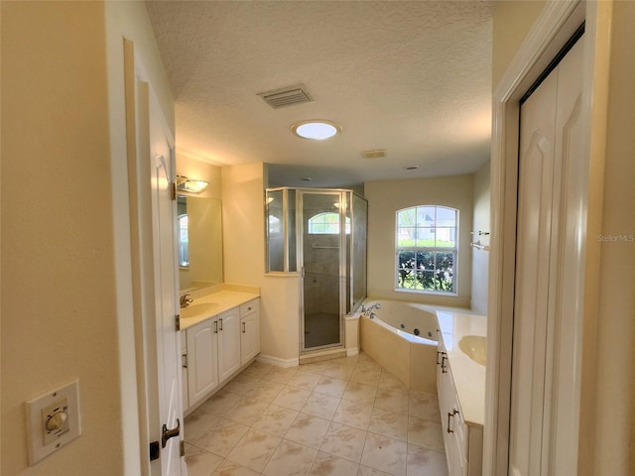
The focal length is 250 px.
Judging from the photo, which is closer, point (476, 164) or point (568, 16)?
point (568, 16)

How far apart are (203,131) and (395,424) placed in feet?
9.44

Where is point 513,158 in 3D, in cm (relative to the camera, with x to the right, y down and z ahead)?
(71, -29, 91)

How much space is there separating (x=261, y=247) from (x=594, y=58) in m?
2.87

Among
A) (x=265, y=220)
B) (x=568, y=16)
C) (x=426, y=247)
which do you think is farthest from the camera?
(x=426, y=247)

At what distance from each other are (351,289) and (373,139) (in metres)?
2.00

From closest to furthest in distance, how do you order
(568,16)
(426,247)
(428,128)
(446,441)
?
(568,16)
(446,441)
(428,128)
(426,247)

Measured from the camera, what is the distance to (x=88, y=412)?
552mm

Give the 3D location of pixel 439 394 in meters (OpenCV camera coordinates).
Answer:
(1.08, 1.39, 2.24)

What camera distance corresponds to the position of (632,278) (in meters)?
0.39

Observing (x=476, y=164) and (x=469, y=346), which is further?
(x=476, y=164)

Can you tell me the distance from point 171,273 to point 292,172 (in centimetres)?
254

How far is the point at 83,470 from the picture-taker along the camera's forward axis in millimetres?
542

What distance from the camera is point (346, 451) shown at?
1.83 meters

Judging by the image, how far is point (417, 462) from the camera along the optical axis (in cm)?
173

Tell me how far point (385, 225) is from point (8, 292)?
4161 millimetres

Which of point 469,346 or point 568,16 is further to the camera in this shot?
point 469,346

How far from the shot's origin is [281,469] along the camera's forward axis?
1698mm

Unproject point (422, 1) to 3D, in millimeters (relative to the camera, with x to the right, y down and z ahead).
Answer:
(380, -859, 912)

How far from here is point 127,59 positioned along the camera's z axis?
0.65m

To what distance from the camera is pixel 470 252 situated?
3795mm

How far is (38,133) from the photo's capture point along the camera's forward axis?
476mm

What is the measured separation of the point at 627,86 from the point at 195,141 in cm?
254
